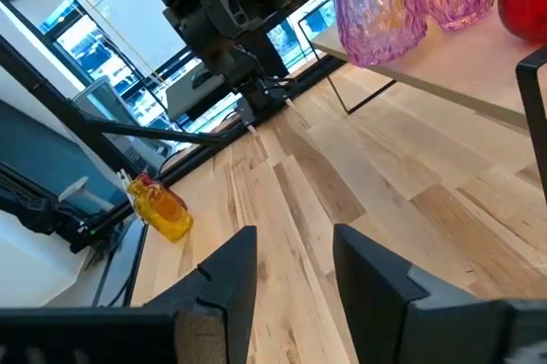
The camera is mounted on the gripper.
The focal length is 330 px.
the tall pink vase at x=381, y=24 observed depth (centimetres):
27.1
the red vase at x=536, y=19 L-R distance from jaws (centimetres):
right: 15.2
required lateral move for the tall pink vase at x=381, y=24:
right
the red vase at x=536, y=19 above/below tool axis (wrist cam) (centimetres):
up: 7.9
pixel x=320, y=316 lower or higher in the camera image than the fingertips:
lower
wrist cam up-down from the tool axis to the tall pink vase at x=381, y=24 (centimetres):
up: 8.3
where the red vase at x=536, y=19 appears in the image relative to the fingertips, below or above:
above
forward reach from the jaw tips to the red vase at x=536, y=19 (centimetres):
12.2
